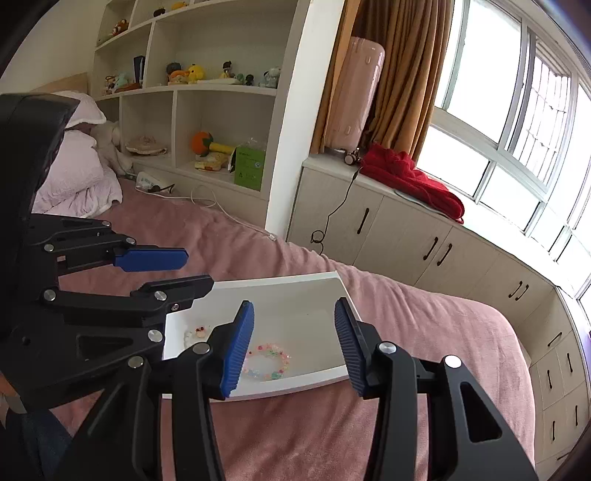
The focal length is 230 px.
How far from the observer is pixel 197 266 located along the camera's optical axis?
18.46 inches

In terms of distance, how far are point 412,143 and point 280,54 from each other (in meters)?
0.884

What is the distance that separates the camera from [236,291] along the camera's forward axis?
1.135ft

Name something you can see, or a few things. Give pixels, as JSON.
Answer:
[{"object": "colourful bead bracelet", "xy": [268, 361]}, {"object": "white bead bracelet", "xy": [196, 333]}]

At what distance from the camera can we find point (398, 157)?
2.928 feet

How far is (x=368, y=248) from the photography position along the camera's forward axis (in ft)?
3.306

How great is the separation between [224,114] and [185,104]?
5.72 inches

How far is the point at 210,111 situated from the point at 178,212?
15.32 inches

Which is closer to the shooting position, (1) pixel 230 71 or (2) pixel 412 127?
(1) pixel 230 71

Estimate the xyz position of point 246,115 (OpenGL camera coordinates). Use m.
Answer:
(-0.158, 0.429, -0.648)

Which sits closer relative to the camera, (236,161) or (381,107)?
(236,161)

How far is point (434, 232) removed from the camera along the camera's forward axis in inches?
33.61

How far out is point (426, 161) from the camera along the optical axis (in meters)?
1.236

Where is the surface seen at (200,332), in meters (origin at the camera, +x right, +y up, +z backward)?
(-0.168, -0.154, -0.360)

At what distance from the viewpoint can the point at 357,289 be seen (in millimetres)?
499

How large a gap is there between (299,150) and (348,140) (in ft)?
1.028

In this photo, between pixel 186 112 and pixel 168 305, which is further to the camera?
pixel 186 112

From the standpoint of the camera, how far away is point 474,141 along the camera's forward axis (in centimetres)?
100.0
